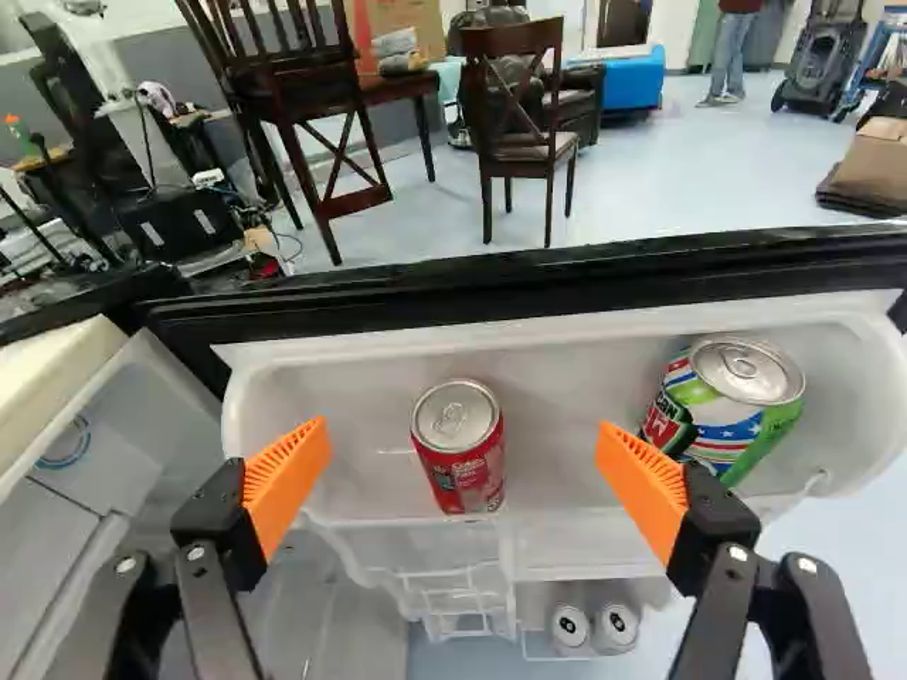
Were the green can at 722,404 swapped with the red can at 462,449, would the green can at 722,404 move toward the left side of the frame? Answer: yes
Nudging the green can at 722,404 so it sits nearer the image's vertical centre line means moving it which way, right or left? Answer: left
